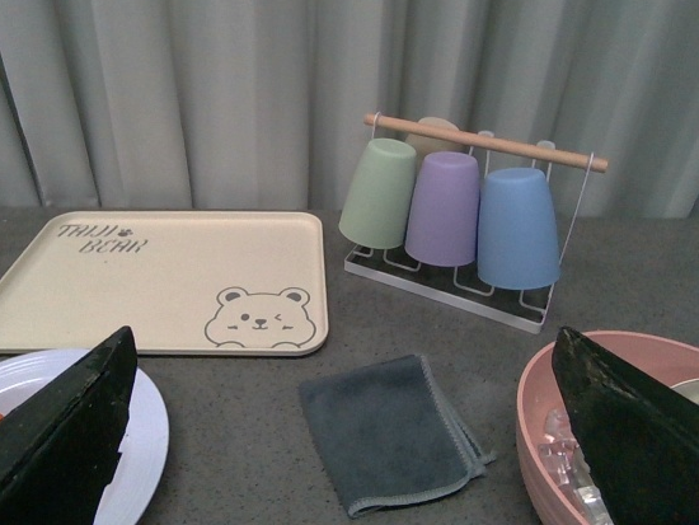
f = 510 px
Were the pink bowl at (669,360) exchanged with an item placed at the very middle of the picture, in which direction, left or right, would the pink bowl at (669,360) be carried?
Answer: left
From the point of view of a person staring straight into this camera, is the pink bowl at (669,360) toward their right or left?
Answer: left
